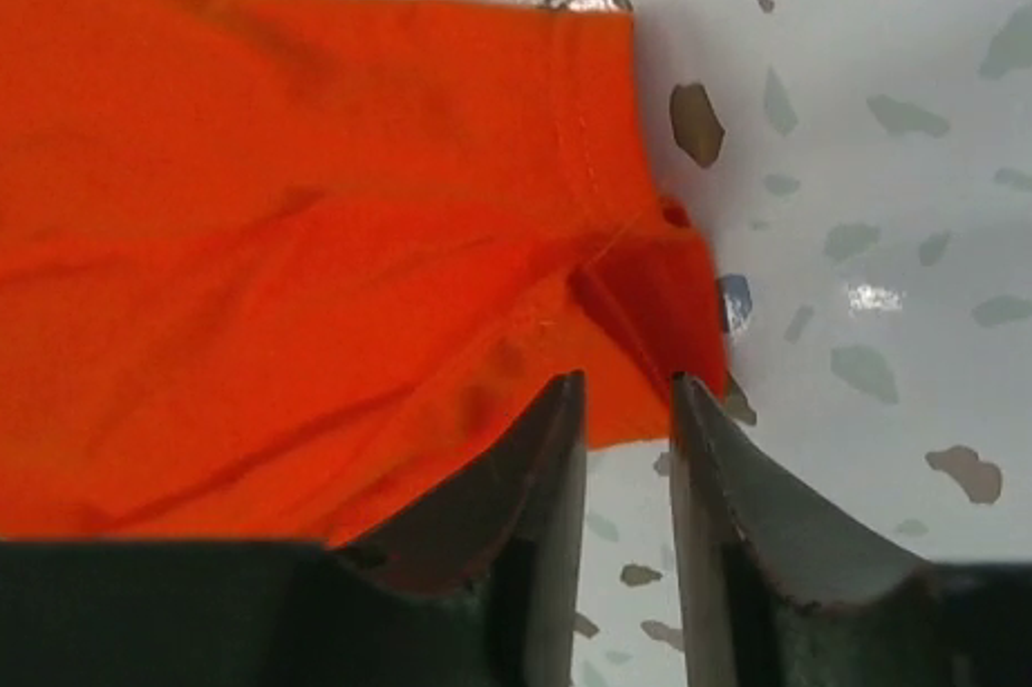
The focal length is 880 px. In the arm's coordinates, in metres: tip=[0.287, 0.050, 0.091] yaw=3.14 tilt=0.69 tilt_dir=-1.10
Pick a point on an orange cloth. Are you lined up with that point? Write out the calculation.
Orange cloth: at (249, 256)
Where the gripper would land if it went straight down: (740, 278)
Error right in the image ≈ -0.151 m
Error up in the image ≈ -0.005 m, ignoring height (the point only appears above the landing spot because of the viewpoint)
Image right, in the arm's axes = (cos(yaw), sin(yaw)) = (cos(3.14), sin(3.14)) = (-1.000, 0.002)
Image up, in the arm's axes = (-sin(yaw), cos(yaw)) = (-0.002, -1.000)
Move = error right * image right + error up * image up = -0.151 * (-1.000, 0.002) + (-0.005) * (-0.002, -1.000) = (0.151, 0.005) m
New position = tip + move = (0.287, 0.050) + (0.151, 0.005) = (0.438, 0.055) m
Length of the move = sqrt(0.151^2 + 0.005^2) = 0.151 m
Lined up (within 0.02 m)? 0.151 >= 0.02, so no
